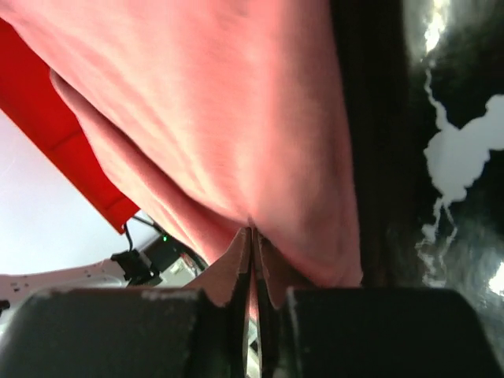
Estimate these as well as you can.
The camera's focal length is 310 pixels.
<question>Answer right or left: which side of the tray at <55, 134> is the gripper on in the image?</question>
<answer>right</answer>
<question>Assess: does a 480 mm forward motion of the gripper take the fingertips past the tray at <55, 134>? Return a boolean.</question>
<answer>true</answer>
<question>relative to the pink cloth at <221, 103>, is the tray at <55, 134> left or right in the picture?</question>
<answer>left</answer>
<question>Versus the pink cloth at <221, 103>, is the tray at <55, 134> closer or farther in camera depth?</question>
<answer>farther</answer>
